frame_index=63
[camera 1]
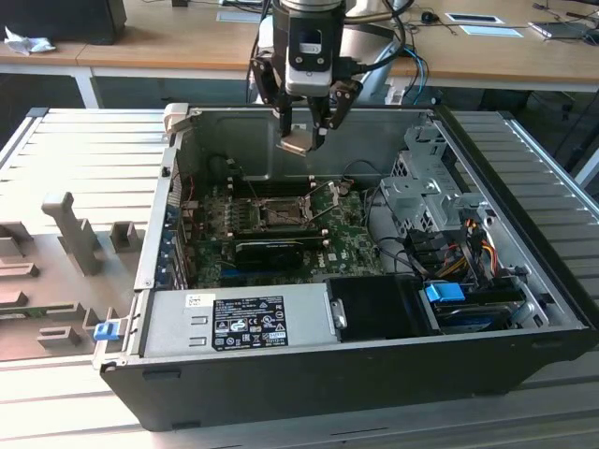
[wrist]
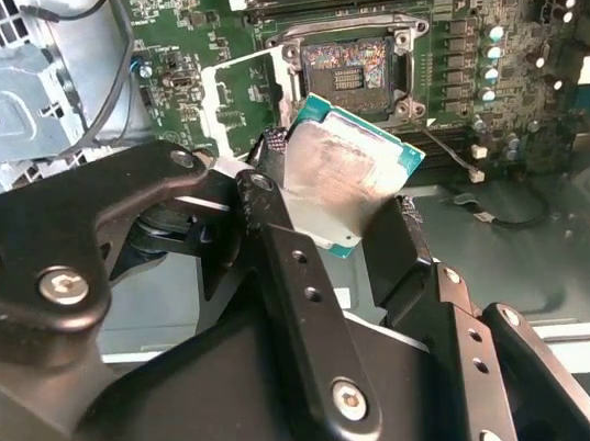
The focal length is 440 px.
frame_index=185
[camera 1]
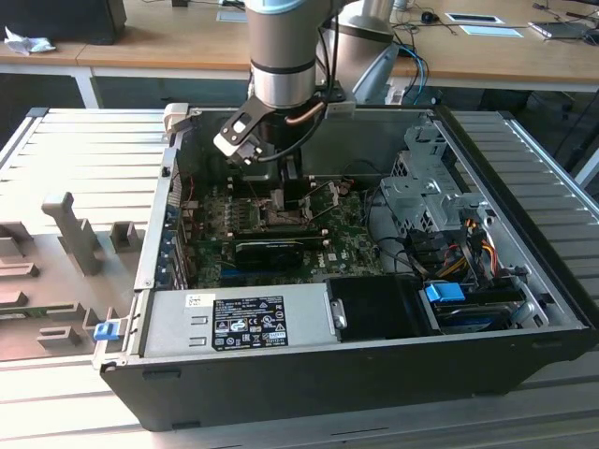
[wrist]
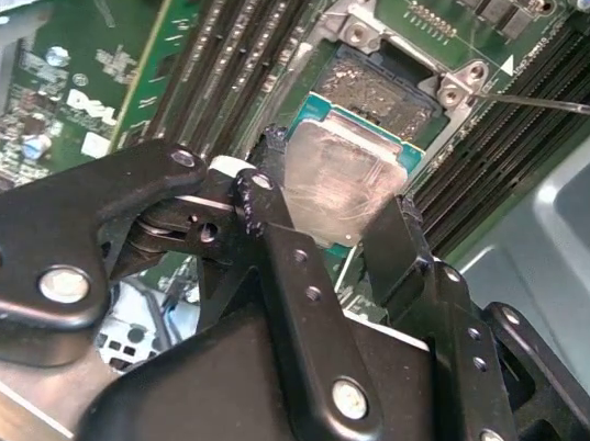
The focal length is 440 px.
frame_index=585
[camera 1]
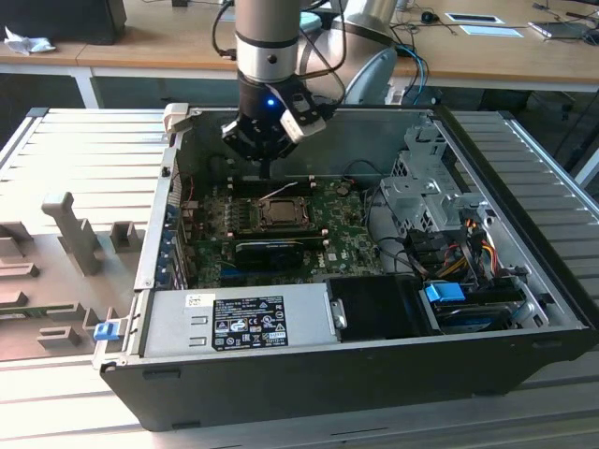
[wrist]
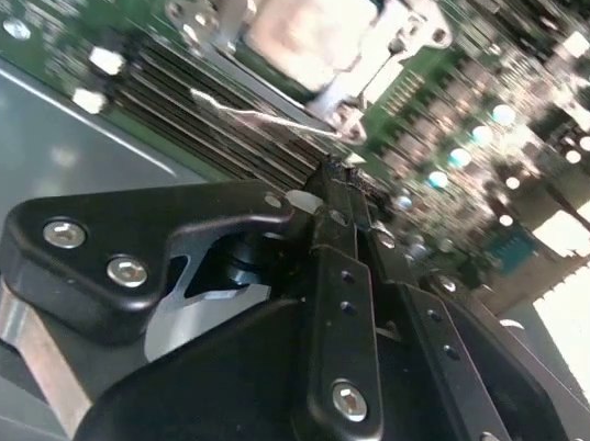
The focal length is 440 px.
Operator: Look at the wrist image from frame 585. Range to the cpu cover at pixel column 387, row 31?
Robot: 0.173m.
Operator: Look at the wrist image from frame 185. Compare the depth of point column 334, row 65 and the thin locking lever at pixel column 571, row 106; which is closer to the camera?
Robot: The thin locking lever at pixel column 571, row 106.
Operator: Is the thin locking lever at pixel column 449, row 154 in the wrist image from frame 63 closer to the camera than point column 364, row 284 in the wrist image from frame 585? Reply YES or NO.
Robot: NO.
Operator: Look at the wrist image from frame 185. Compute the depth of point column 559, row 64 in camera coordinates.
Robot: 0.170m.
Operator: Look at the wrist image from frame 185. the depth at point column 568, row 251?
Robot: 0.178m.
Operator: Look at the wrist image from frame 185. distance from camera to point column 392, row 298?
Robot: 0.126m.
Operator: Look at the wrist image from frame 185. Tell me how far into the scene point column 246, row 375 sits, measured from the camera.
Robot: 0.065m.
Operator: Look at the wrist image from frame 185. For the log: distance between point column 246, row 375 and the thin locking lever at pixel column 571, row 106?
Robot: 0.127m.
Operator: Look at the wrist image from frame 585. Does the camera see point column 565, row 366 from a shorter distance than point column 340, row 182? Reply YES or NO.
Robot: NO.
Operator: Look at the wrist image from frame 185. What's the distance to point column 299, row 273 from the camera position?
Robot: 0.081m.
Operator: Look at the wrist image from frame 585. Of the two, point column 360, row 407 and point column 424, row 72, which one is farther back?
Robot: Point column 424, row 72.
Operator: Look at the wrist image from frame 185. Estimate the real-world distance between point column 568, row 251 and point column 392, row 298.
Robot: 0.100m.
